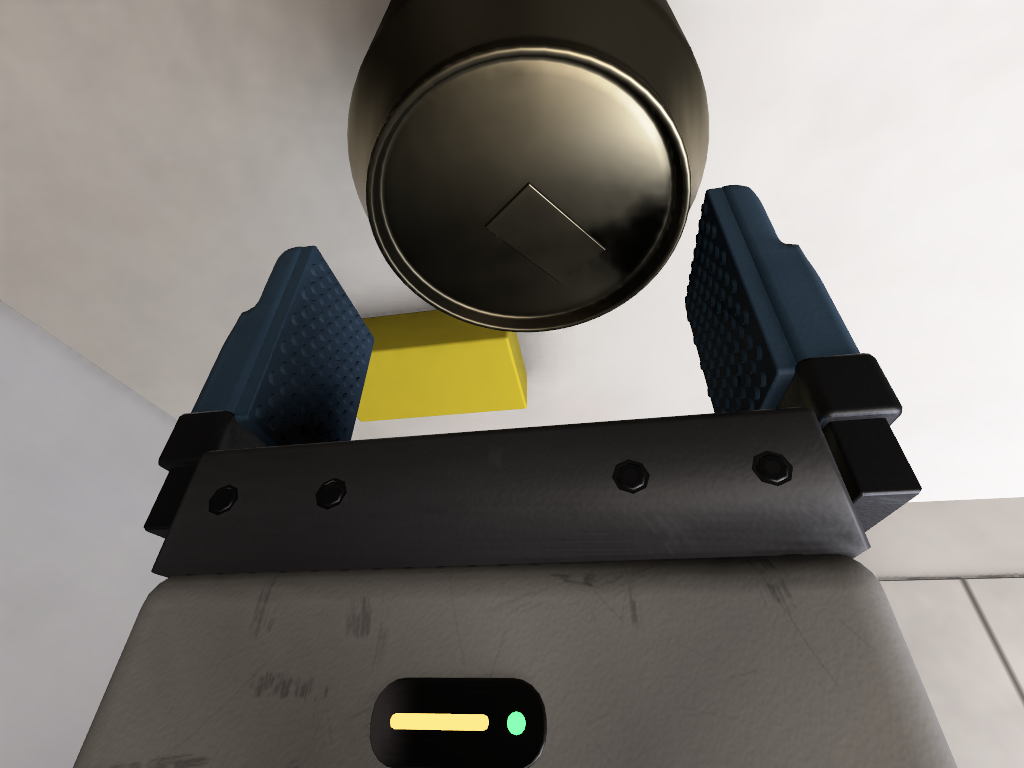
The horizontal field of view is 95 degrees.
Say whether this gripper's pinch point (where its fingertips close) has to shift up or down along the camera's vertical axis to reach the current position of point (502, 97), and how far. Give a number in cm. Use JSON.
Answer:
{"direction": "up", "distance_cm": 2.0}

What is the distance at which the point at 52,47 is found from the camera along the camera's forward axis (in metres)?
0.185

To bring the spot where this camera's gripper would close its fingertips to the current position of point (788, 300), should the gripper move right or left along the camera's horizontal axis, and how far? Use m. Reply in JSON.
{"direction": "right", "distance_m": 0.049}

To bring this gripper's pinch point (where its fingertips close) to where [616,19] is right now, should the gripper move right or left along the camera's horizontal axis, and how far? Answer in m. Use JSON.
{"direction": "right", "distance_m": 0.017}

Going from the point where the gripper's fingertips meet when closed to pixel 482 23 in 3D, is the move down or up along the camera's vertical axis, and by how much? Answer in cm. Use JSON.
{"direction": "up", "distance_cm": 2.8}

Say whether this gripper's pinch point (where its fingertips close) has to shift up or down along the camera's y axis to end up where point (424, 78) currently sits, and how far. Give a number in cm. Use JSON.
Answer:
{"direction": "up", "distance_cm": 2.0}

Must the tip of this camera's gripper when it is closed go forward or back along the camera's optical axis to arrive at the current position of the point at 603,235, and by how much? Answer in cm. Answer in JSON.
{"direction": "back", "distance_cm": 2.5}

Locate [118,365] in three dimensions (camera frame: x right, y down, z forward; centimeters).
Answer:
(-30.0, -1.4, 35.7)

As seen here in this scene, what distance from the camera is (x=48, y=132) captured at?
0.213 meters

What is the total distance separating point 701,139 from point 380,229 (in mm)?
68

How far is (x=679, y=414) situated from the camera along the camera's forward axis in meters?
0.405

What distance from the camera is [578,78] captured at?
0.078 m

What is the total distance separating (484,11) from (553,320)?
0.220ft

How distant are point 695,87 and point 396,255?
69mm

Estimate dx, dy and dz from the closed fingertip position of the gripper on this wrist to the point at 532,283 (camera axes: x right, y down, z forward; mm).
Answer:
(5, 5, -13)

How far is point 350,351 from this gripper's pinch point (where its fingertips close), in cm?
5.0

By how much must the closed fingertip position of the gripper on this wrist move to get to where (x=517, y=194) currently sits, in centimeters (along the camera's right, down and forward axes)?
(0.1, -0.9, -3.4)

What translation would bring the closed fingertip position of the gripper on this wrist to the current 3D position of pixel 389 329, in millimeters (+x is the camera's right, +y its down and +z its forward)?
(-78, -5, 171)

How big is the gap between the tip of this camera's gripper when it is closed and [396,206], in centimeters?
3.9

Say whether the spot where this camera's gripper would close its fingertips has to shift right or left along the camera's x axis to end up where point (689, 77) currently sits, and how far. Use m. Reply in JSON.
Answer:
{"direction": "right", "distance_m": 0.033}
